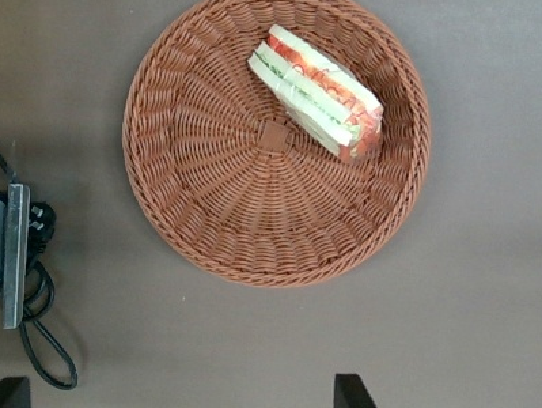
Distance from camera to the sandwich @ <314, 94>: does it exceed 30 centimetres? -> yes
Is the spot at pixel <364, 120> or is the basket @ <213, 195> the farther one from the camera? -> The basket @ <213, 195> is farther.
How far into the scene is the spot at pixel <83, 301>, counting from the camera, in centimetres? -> Approximately 61 centimetres.
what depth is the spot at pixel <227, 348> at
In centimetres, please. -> Close to 62 centimetres.
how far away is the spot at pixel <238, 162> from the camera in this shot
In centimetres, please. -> Maybe 55 centimetres.
